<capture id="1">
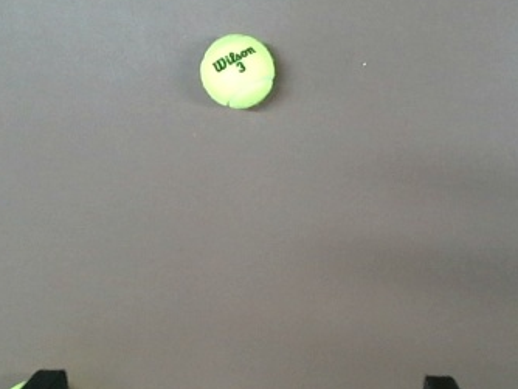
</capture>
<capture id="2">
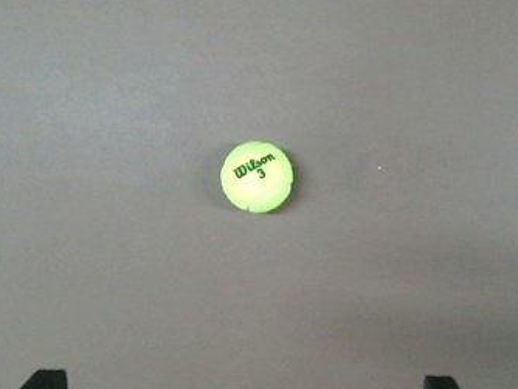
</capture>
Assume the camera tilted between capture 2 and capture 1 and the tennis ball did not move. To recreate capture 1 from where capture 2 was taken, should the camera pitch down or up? down
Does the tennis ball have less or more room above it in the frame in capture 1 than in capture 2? less
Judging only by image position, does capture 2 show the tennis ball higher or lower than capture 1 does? lower
